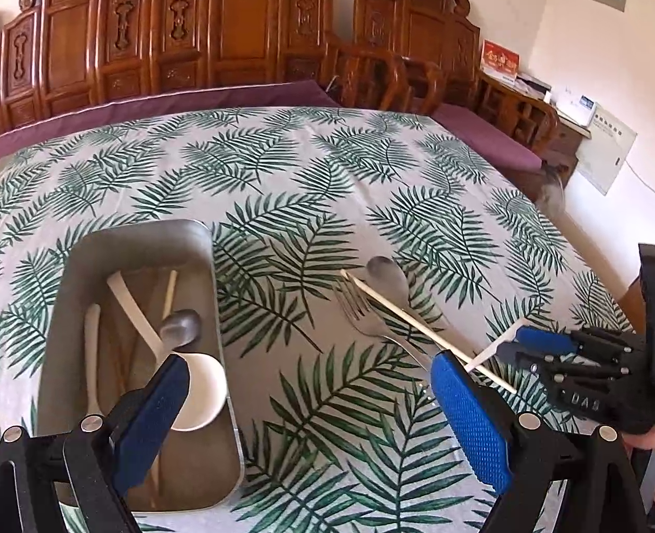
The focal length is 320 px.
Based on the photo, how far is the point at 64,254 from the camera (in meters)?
0.254

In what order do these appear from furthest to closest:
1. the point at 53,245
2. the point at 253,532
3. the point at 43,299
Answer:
the point at 53,245 > the point at 43,299 > the point at 253,532

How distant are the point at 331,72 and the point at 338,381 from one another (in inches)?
46.73

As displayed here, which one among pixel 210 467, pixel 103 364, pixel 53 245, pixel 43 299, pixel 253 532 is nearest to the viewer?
pixel 253 532

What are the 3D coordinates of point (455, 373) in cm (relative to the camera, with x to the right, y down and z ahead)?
(4.4, 3.6, 9.8)

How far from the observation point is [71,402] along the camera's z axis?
0.490ft

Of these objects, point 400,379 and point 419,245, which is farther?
point 419,245

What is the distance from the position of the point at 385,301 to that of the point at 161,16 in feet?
4.137

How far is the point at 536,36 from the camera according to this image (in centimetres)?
128.3

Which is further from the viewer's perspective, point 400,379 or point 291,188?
point 291,188

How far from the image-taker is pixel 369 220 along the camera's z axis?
366mm

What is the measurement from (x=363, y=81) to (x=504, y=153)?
556 mm

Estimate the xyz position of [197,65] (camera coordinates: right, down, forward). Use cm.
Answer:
(-47.5, -75.1, 95.0)

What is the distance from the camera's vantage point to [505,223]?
1.406 ft

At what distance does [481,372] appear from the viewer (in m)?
0.245

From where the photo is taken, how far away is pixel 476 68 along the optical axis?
129.5cm

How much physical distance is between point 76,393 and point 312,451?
171 mm

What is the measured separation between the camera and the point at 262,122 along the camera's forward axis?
1.734 ft

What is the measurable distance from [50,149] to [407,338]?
664mm

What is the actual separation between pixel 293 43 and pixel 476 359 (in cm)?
125.6

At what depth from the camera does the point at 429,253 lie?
1.130ft

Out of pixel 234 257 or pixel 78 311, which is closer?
pixel 78 311

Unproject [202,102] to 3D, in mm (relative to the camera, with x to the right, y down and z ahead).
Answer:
(-394, -528, 871)
